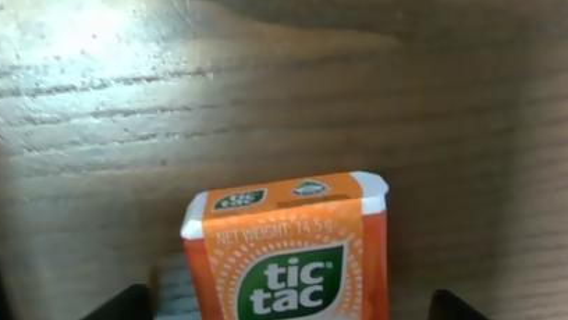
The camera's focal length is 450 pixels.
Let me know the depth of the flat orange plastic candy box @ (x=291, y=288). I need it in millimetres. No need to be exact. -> 82 mm
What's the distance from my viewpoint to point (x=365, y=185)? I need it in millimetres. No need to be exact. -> 85 mm
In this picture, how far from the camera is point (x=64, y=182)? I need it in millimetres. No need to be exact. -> 88 mm
